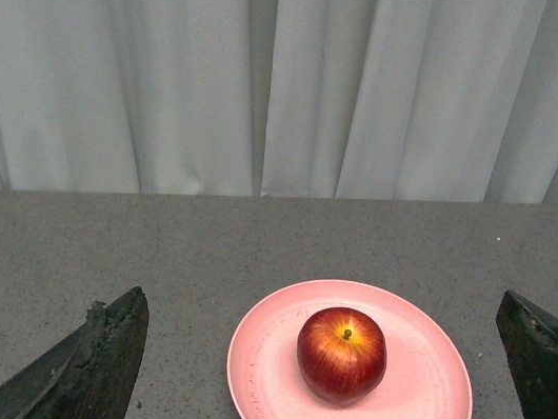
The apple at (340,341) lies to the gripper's right.
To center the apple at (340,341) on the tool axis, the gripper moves 0.042 metres to the right and 0.198 metres down.
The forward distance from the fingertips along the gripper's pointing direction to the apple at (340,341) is 0.182 metres.
